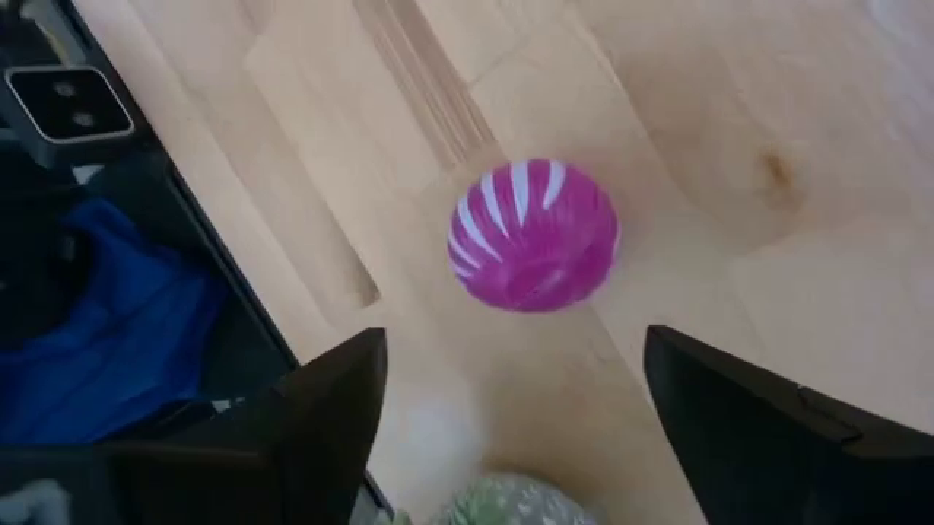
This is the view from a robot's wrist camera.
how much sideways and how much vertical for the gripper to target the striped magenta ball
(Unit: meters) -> right 0.006; up 0.017
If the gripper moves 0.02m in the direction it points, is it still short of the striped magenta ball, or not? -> Yes
